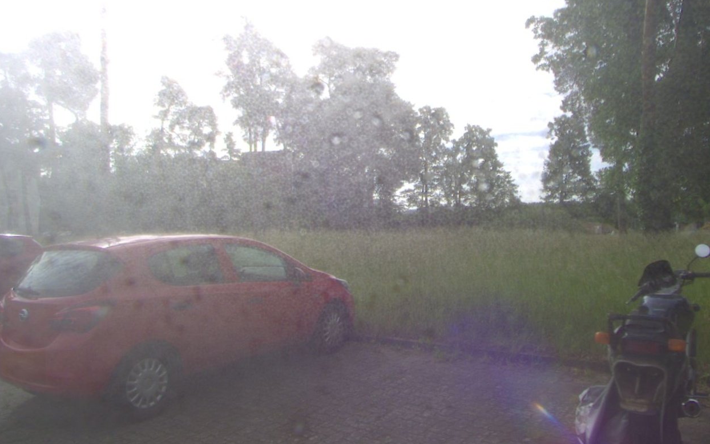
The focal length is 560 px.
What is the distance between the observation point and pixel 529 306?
679 cm

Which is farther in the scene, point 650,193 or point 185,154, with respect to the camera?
point 185,154

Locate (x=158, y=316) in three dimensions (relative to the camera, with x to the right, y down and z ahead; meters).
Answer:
(-1.65, 0.77, 4.79)

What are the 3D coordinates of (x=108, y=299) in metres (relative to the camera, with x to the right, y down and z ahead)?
(-1.97, 0.60, 4.59)

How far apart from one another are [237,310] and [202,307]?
42 centimetres

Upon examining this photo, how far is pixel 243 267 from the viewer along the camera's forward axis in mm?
5946

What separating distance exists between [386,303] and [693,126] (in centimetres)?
1533

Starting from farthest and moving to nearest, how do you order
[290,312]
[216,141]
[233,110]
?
[216,141] > [233,110] > [290,312]

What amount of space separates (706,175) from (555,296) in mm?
13859

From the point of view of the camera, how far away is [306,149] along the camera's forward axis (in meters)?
74.3

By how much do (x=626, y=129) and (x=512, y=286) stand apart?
66.8 ft

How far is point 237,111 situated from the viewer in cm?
5641

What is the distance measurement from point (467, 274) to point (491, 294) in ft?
2.37

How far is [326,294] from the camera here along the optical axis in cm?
665

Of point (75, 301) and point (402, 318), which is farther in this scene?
point (402, 318)

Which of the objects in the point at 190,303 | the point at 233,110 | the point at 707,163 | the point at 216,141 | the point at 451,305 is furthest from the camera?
the point at 216,141

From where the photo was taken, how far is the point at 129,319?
4597 mm

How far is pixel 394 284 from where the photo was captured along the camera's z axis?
26.8 feet

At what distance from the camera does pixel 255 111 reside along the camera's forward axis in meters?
48.7

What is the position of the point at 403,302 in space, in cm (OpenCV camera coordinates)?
(69, 109, 788)

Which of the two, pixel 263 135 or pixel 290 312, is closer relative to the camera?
pixel 290 312

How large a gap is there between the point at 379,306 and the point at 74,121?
234 feet

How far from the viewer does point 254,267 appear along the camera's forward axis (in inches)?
273
